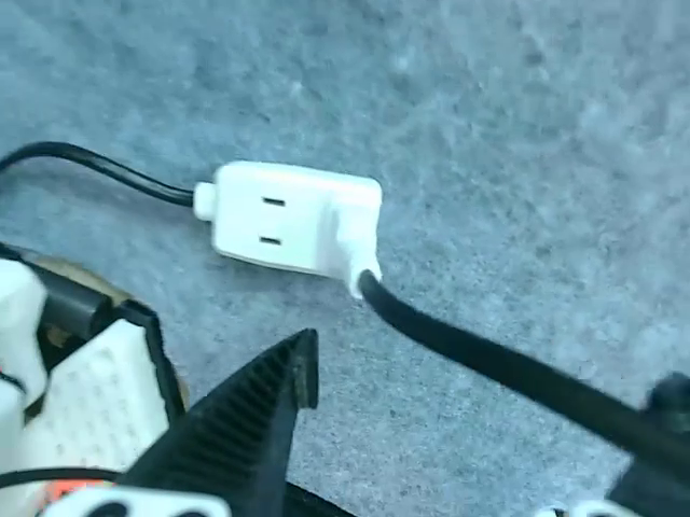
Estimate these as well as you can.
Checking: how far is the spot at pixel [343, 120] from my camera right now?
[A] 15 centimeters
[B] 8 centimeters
A
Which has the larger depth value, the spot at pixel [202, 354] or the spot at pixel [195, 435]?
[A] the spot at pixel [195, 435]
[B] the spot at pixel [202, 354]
B
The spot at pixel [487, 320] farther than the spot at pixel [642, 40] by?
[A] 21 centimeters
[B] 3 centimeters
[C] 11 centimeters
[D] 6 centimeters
B
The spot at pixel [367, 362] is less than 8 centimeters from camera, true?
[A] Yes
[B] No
B
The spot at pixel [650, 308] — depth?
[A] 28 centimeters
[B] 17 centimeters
B
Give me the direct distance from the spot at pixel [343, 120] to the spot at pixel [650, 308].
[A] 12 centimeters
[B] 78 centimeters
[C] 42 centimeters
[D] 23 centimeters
A
